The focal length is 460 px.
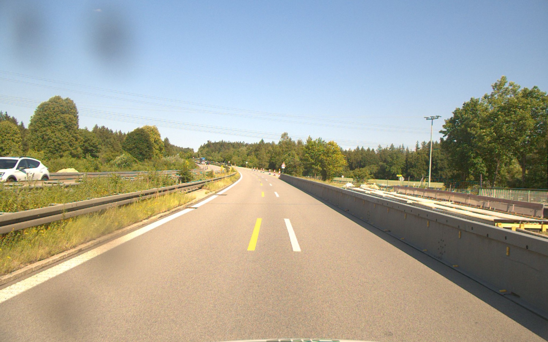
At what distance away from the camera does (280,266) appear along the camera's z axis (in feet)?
24.1

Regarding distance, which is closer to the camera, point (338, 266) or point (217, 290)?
point (217, 290)

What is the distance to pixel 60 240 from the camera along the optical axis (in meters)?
8.20

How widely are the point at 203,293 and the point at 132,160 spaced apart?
66.9 metres

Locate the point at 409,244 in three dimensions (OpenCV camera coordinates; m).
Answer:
(2.77, 1.53, 9.72)

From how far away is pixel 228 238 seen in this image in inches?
404

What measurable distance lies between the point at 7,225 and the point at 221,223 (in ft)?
21.9

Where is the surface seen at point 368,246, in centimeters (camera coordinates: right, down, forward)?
(185, 153, 941)

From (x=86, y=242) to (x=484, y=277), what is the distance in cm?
704

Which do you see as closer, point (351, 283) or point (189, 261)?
point (351, 283)

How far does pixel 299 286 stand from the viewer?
611 cm

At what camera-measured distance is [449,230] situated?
7993 millimetres

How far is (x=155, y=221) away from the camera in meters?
13.4

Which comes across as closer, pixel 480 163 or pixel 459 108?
pixel 480 163

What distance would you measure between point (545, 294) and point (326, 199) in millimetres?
19056

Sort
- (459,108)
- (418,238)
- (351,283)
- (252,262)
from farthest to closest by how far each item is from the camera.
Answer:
(459,108) > (418,238) > (252,262) > (351,283)

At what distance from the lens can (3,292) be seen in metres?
5.71

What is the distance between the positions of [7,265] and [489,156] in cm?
5740

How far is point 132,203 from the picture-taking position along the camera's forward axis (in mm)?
14312

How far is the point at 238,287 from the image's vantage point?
6055 millimetres

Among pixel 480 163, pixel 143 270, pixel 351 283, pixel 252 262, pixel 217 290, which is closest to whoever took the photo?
pixel 217 290

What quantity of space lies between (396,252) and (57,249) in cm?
613

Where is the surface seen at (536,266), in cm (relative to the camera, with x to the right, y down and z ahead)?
(297, 108, 532)
